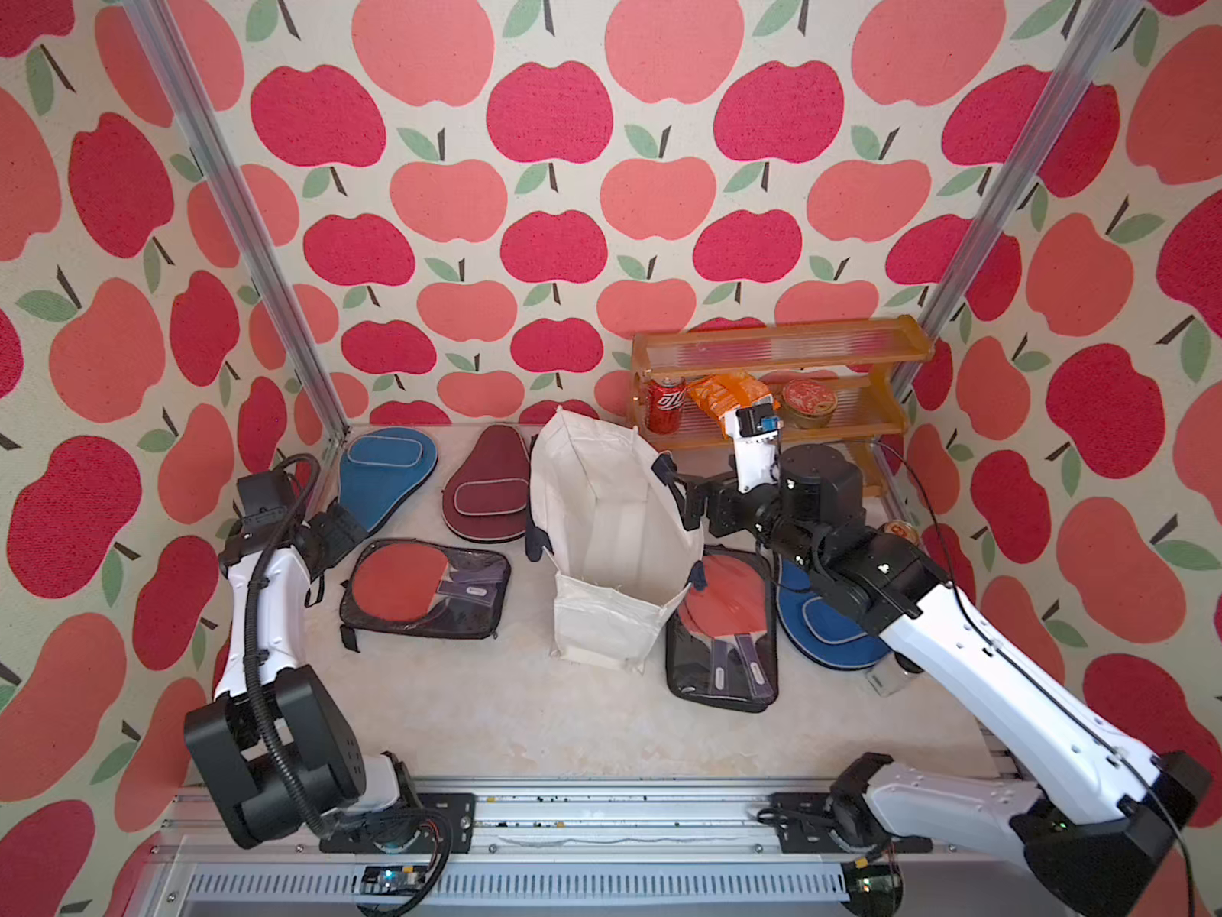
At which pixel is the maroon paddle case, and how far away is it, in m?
(489, 485), 1.067 m
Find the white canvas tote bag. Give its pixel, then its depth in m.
(599, 519), 1.063 m
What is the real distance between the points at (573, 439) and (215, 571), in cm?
59.4
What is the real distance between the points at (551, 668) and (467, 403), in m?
0.607
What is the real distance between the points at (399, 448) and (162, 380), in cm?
44.4
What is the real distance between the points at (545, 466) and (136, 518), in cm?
54.4
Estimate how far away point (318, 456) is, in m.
1.215
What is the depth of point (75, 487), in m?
0.612
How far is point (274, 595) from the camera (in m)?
0.515
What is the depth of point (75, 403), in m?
0.606
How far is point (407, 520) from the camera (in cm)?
107.8
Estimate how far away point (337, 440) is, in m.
1.270
